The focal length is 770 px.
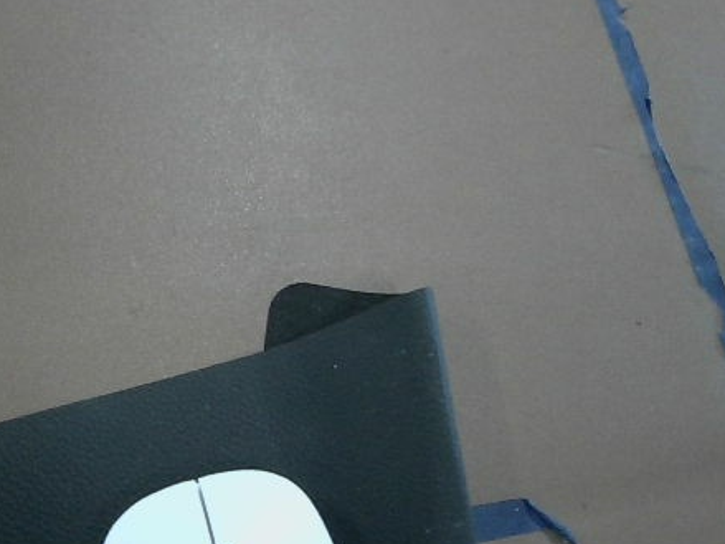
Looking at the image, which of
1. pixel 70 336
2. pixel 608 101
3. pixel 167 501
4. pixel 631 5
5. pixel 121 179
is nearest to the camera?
pixel 167 501

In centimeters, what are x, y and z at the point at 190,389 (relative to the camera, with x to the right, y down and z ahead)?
(-4.7, 3.2, 20.6)

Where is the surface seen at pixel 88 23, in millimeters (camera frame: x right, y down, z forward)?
(-90, -81, 250)

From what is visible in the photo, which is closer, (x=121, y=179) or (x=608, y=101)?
(x=121, y=179)

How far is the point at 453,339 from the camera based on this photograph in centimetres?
23.8

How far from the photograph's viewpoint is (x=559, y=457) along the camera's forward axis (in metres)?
0.231

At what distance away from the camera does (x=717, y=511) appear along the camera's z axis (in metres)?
0.237

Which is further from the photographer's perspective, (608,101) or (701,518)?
(608,101)

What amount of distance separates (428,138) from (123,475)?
149 mm

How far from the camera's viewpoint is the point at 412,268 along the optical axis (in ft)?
0.802

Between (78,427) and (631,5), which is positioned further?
(631,5)

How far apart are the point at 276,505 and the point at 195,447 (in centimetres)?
2.9

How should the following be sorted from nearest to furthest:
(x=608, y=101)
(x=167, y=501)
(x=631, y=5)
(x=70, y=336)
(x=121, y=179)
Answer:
(x=167, y=501) → (x=70, y=336) → (x=121, y=179) → (x=608, y=101) → (x=631, y=5)

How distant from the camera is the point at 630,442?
23.9cm

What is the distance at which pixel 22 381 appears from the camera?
0.199m

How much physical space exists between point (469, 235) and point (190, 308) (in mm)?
94

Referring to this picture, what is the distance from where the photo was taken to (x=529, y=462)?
22.8 centimetres

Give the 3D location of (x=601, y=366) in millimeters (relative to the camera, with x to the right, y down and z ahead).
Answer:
(75, 30, 248)

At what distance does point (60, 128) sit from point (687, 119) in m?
0.226

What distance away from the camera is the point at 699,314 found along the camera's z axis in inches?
10.47

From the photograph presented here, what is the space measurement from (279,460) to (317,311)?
0.046 m

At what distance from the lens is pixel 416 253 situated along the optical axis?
0.247 m

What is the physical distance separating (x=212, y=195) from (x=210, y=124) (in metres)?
0.026
